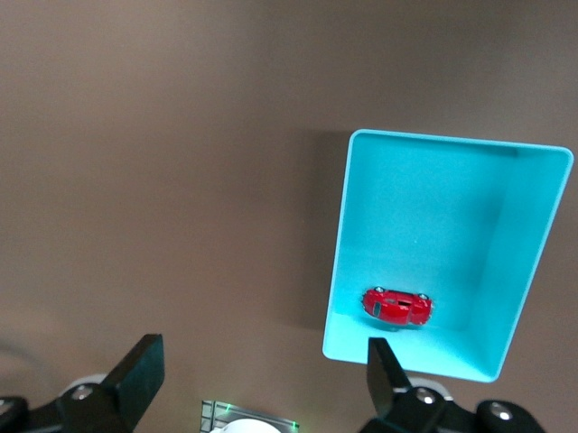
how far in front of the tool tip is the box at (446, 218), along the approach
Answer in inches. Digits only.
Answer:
12.9
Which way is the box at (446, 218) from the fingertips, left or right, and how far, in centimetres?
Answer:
right: 23.2
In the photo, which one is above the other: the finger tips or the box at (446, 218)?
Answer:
The box at (446, 218)
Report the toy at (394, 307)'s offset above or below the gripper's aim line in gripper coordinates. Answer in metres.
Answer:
down: 0.107
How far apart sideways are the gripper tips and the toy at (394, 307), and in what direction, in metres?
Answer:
right: 0.161
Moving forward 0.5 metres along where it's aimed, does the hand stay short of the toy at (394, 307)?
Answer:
No
